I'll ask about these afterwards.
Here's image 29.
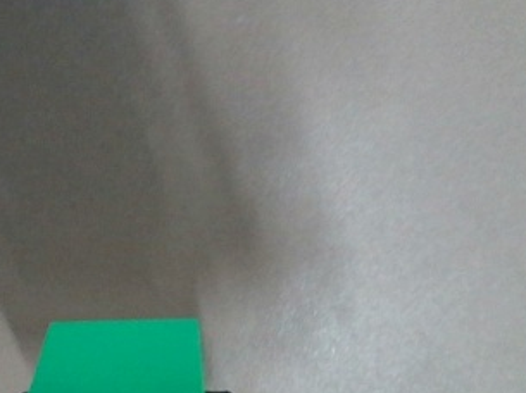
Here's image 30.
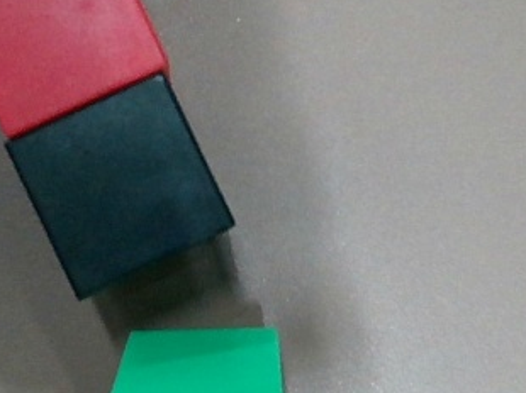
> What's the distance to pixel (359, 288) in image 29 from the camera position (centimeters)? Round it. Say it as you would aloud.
Eighteen centimetres
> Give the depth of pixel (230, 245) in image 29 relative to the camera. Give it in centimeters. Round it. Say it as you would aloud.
Eighteen centimetres
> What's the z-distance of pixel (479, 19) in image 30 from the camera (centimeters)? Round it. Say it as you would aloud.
Seventeen centimetres
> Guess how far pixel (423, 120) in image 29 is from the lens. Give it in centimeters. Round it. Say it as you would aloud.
Eighteen centimetres
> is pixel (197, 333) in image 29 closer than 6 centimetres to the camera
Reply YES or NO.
NO
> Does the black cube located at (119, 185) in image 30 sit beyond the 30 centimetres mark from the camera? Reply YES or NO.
NO
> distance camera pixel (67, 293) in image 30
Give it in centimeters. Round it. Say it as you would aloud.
Sixteen centimetres
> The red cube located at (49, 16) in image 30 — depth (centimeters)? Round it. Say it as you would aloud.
Twelve centimetres
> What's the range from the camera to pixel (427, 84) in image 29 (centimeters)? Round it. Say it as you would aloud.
Seventeen centimetres
